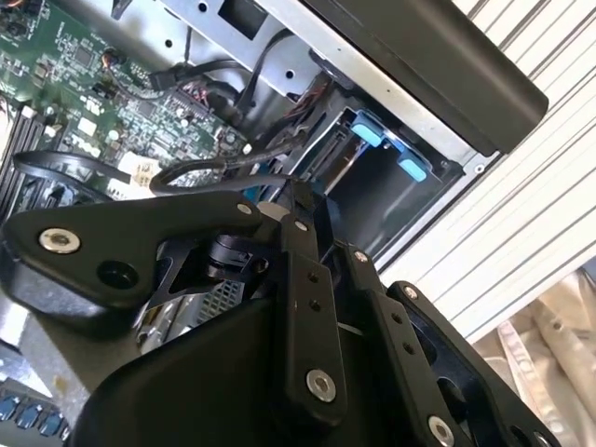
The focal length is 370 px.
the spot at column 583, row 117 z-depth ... 331mm
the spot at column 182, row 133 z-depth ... 324mm
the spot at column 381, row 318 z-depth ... 89mm
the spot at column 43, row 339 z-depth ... 62mm
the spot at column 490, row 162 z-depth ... 179mm
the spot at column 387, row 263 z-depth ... 212mm
